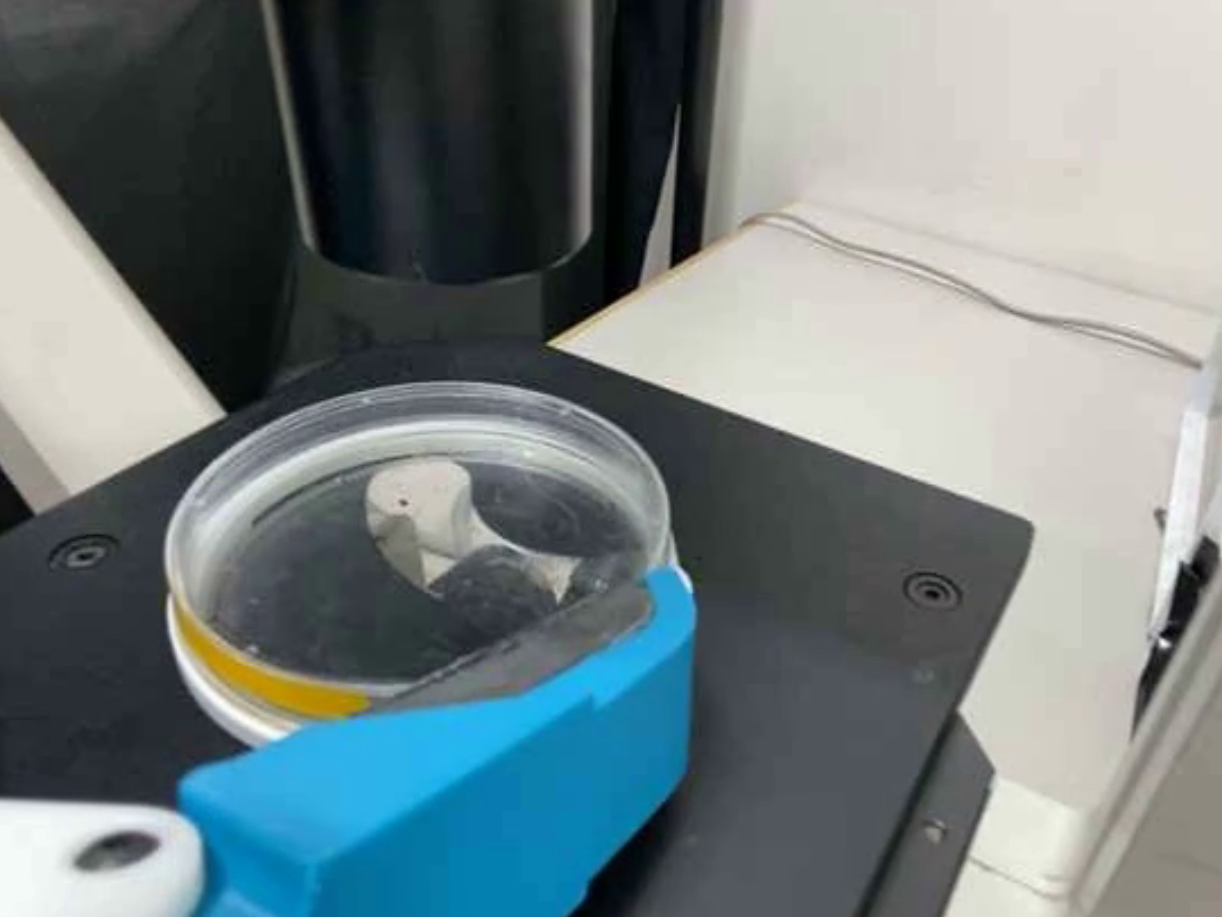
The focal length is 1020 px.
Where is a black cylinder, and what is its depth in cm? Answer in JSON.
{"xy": [437, 60], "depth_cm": 13.7}
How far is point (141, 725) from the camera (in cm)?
17.1
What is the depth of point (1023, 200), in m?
0.796
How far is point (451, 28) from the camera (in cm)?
13.5
